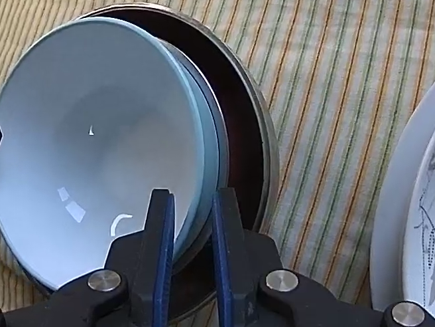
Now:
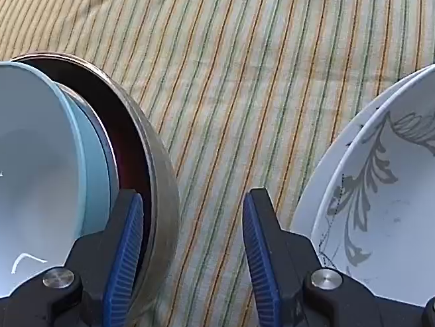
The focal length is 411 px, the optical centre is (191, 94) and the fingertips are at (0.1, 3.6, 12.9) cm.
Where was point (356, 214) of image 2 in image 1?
out of view
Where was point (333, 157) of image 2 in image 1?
[428, 110]
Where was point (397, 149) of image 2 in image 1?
out of view
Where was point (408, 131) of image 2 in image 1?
out of view
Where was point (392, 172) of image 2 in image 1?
out of view
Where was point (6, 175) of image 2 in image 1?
[97, 133]
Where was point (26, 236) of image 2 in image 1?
[123, 196]
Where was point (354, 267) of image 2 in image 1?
out of view
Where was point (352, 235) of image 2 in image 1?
out of view
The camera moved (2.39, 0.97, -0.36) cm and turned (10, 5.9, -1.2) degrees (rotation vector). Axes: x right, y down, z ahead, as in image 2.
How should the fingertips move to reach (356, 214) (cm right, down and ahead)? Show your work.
Same point in image 1: out of view, so can't triangulate
Depth ≈ 14.4 cm
Right of the camera ≈ 6.3 cm
Down from the camera ≈ 4.6 cm
Offset = (right, down, depth) − fingertips = (6.3, 4.6, 14.4) − (0.1, 3.6, 12.9) = (6.2, 1.0, 1.5) cm
Is that point where the fingertips would close? no
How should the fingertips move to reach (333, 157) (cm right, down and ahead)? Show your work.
Same point in image 1: (428, 110)
Lens distortion: too large to triangulate
Depth ≈ 16.7 cm
Right of the camera ≈ 6.1 cm
Down from the camera ≈ 2.7 cm
Offset = (right, down, depth) − fingertips = (6.1, 2.7, 16.7) − (0.1, 3.6, 12.9) = (6.0, -0.9, 3.8) cm
Is that point where the fingertips would close? no
